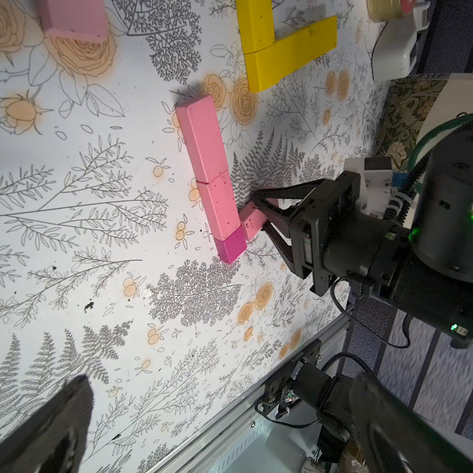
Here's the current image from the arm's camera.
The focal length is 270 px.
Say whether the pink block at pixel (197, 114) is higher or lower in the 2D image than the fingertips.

The pink block at pixel (197, 114) is higher in the 2D image.

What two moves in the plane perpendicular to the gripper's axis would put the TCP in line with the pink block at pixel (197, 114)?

The alignment correction needed for the pink block at pixel (197, 114) in the end effector's frame is 16 millimetres to the left and 73 millimetres up.

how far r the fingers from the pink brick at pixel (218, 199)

About 168 millimetres from the pink brick at pixel (218, 199).

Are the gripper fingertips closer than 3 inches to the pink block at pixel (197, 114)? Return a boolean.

False

